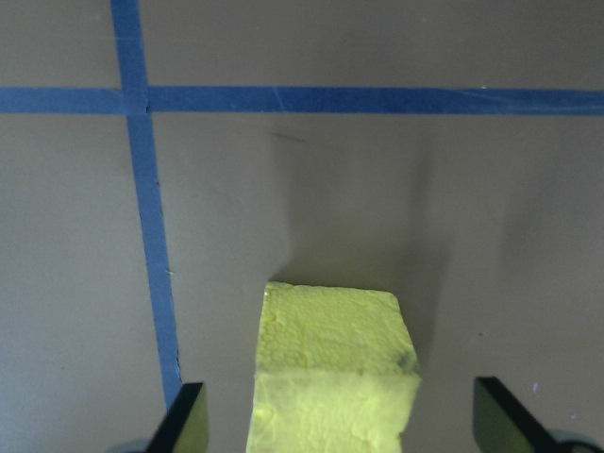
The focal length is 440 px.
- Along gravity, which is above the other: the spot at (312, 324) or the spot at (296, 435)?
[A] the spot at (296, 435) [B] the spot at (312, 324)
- [A]
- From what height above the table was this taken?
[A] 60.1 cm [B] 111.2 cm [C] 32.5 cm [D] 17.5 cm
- [D]
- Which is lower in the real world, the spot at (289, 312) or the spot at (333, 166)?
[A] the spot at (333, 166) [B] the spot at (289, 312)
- [A]
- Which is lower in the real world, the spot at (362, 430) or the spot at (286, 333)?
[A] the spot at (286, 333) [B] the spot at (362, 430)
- [A]
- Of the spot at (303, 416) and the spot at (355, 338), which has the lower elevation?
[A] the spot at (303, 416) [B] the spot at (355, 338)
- [B]
